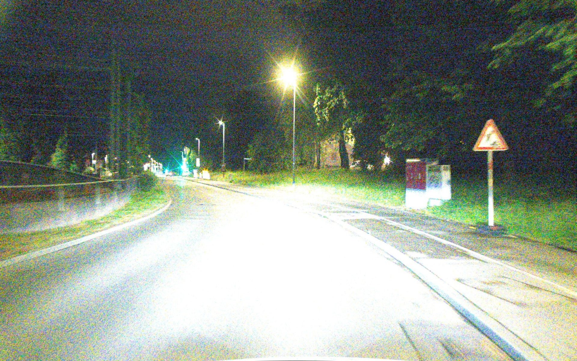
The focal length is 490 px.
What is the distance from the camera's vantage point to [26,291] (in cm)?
575

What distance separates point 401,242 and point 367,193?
14.5 metres

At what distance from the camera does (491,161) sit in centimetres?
2902

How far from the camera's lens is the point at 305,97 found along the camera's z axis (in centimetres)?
4499

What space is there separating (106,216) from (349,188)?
16575mm

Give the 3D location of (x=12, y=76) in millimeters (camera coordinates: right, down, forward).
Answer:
(-12825, -4397, 22139)

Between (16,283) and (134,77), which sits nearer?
(16,283)

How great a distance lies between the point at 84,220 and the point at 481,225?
394 inches

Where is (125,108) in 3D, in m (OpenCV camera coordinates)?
(-7.98, -3.14, 23.10)

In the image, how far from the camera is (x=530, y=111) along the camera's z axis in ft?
47.8

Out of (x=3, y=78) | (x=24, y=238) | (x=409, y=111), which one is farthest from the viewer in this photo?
(x=3, y=78)

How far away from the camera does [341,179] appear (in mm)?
30405

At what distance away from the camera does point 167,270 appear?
7.05 metres

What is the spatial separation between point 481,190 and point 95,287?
1365 centimetres

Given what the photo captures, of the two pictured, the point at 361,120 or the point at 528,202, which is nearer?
the point at 528,202

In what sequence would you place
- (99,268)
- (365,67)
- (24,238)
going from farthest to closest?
(365,67), (24,238), (99,268)

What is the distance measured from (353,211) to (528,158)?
15045 millimetres

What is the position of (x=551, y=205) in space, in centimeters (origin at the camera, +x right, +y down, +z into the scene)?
(632, 64, 1188)

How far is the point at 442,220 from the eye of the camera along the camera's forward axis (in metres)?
14.7

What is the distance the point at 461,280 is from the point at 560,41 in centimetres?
587

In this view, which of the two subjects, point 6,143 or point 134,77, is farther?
point 6,143

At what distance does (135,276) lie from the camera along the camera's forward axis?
6.69 m

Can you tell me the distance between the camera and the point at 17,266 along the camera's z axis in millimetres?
7049
